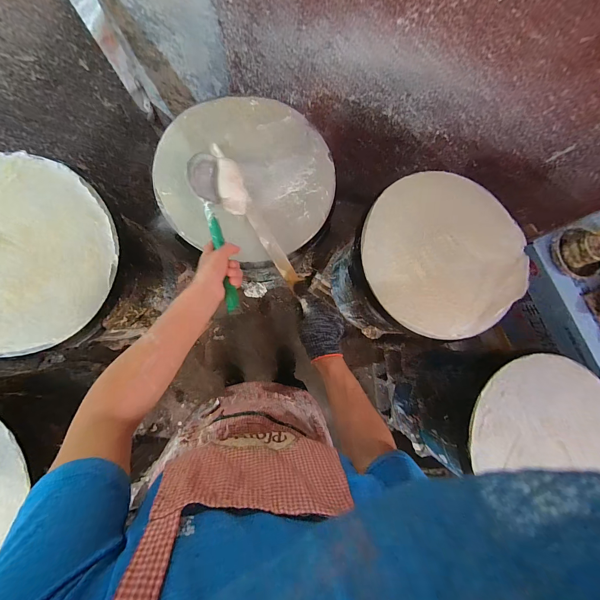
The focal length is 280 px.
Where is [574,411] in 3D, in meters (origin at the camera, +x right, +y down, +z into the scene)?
(0.621, 0.252, 0.635)

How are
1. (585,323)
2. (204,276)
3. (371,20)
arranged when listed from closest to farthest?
(204,276) < (371,20) < (585,323)

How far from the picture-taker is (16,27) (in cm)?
62.9

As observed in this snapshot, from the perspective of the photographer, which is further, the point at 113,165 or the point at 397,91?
the point at 113,165

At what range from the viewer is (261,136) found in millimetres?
624

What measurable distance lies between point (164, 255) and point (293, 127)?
1.809 feet

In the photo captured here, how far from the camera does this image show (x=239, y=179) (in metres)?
0.574

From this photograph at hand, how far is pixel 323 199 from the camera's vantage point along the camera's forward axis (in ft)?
2.061

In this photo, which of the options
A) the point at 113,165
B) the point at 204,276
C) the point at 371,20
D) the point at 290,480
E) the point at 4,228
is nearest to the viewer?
the point at 290,480

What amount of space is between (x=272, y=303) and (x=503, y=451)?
102.7 centimetres

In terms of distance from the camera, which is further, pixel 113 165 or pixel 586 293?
pixel 113 165

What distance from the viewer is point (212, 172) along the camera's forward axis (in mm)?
563

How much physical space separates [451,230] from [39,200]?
855mm

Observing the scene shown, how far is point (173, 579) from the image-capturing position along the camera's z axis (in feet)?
0.640

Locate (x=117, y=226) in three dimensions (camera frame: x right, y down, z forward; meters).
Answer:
(-0.367, -0.148, 0.566)

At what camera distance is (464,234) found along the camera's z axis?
637 millimetres

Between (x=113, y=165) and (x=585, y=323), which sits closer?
(x=585, y=323)

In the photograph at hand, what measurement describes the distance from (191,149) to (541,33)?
802 millimetres

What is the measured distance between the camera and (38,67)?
702 mm

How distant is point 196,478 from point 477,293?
0.635 meters

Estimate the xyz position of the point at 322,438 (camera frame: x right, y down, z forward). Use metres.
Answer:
(0.045, 0.272, 0.553)

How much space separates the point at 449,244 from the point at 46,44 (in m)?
1.089

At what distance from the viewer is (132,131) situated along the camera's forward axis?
40.25 inches
